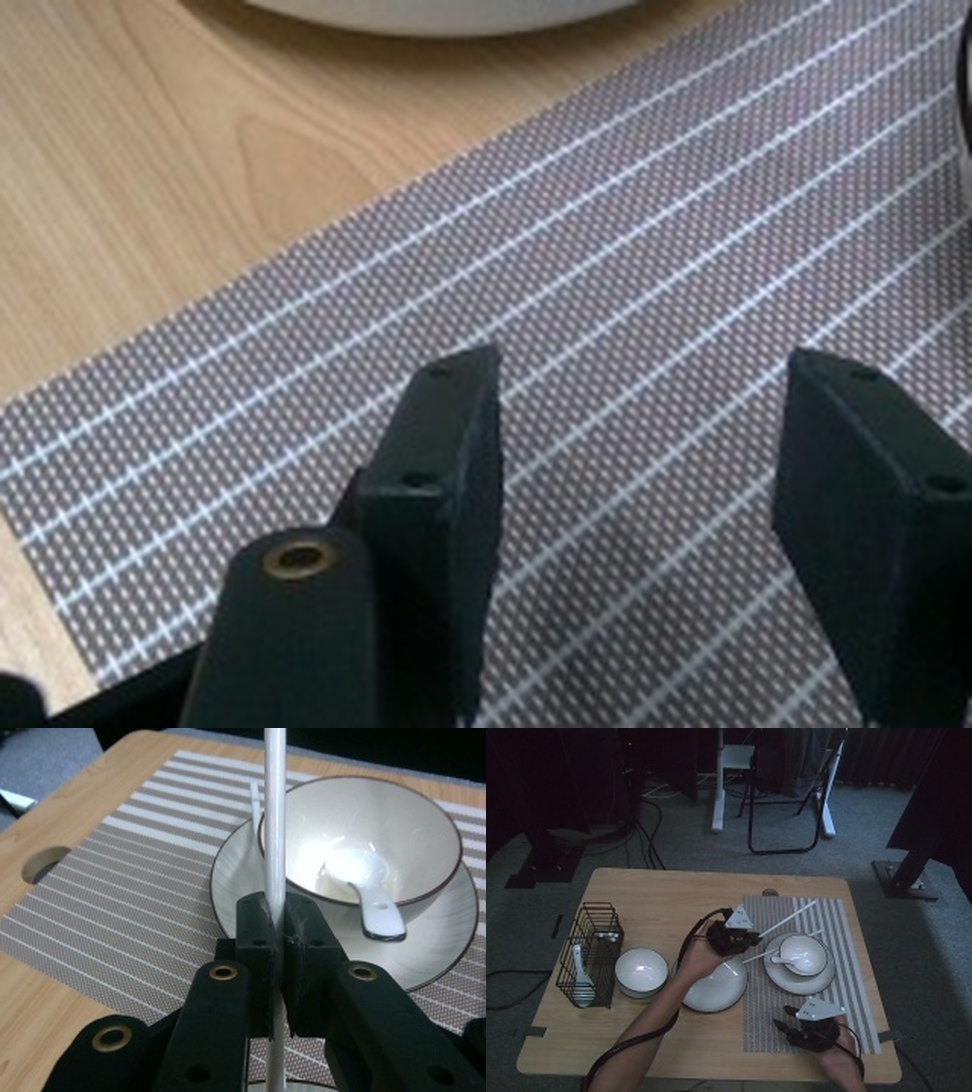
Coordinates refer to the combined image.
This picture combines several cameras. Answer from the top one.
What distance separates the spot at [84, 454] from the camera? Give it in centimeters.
14
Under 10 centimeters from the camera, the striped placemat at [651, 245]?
No
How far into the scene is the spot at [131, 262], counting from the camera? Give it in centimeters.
16
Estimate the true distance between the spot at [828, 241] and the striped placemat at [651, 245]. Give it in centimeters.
3
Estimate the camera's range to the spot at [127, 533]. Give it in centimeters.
13
